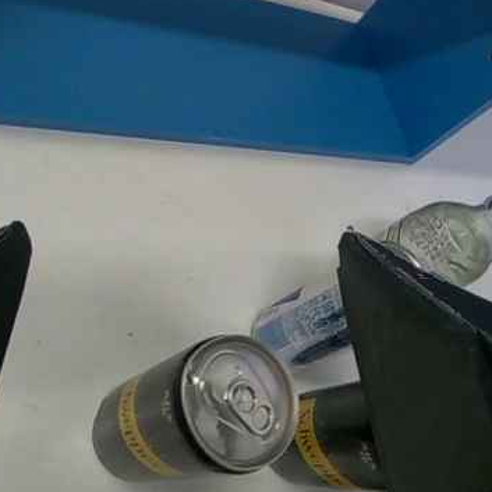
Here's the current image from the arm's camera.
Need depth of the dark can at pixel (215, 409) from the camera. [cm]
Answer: 22.2 centimetres
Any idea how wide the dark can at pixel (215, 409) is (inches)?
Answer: 2.0 inches
